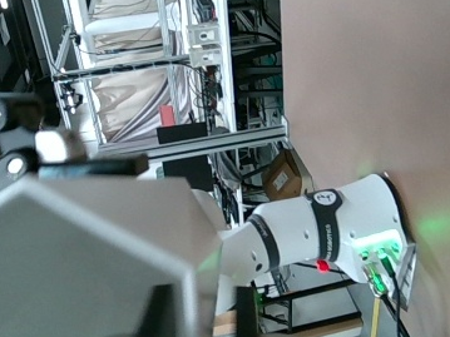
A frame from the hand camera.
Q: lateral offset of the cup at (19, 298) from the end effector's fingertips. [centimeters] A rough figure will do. left by 6
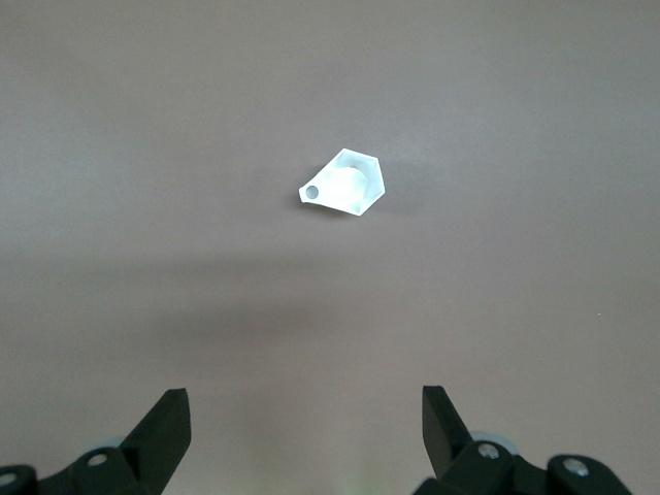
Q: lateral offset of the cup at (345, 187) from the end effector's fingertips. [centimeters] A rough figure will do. right by 3
